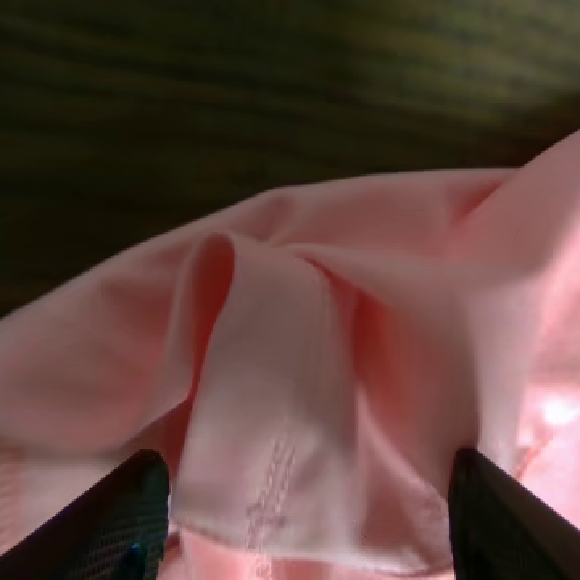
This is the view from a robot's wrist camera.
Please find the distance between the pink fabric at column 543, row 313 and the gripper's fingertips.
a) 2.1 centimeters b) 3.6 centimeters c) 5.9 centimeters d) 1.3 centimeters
c) 5.9 centimeters
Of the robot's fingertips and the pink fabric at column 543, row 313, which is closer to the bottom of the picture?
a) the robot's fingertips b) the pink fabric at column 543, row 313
a) the robot's fingertips
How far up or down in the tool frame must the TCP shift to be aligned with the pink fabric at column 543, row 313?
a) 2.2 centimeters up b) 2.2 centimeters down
a) 2.2 centimeters up
